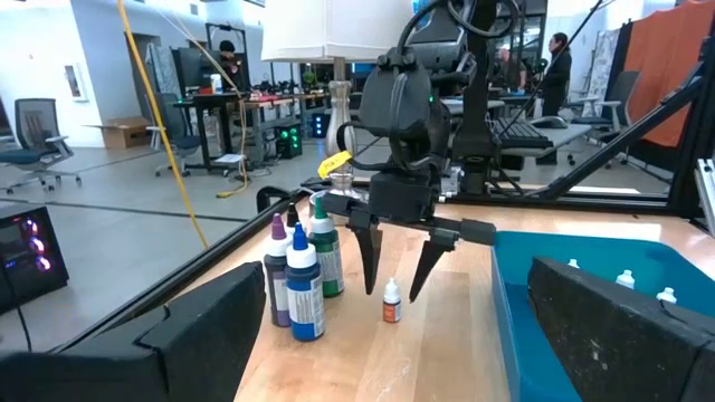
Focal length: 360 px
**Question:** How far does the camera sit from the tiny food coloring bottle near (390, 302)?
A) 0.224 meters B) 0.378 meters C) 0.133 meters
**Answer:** B

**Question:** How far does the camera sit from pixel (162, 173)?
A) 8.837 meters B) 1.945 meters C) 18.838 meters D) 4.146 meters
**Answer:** D

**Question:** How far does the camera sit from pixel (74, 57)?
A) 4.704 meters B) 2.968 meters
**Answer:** A

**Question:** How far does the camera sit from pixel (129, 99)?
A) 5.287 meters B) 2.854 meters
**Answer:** A

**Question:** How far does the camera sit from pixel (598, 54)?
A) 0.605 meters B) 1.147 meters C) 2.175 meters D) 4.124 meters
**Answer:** D

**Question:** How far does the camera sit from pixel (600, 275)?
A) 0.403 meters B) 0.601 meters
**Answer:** A

